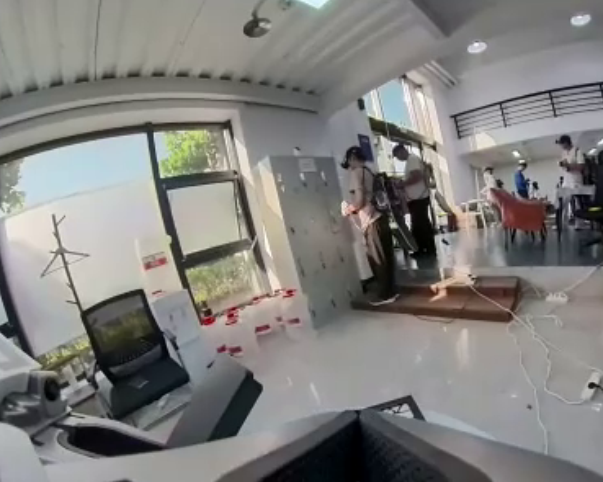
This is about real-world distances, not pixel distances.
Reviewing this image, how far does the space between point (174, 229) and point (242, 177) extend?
973 millimetres

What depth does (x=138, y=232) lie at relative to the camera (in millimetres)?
2395

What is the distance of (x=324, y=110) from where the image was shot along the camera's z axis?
3424 mm

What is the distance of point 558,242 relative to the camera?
215.9 cm

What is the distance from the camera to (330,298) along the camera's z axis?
2.647 metres

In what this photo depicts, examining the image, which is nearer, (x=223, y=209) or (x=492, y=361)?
(x=492, y=361)

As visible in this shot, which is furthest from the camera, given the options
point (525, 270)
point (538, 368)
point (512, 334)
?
point (525, 270)

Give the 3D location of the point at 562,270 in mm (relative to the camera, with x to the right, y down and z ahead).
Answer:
(2302, 137, 1438)

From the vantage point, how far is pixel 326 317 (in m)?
2.565

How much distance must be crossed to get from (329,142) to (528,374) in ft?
11.644

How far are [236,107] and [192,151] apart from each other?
68.7 centimetres

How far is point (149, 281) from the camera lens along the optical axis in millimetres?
1903

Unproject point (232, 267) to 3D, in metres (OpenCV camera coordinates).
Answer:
(-0.816, 0.291, 2.974)

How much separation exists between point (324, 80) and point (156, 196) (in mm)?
2387

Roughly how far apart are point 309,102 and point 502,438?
12.854 feet

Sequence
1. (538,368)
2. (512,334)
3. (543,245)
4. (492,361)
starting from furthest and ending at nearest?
(543,245) > (512,334) > (492,361) > (538,368)

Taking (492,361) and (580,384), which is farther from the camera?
(492,361)

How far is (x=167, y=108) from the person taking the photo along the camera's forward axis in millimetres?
2379

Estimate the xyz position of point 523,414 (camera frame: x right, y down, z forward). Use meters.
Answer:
(0.977, 0.754, 0.636)

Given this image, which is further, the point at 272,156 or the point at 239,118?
the point at 239,118

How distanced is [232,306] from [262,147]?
6.143 ft

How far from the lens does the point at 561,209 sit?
7.241ft

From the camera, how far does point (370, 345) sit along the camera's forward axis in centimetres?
179.7
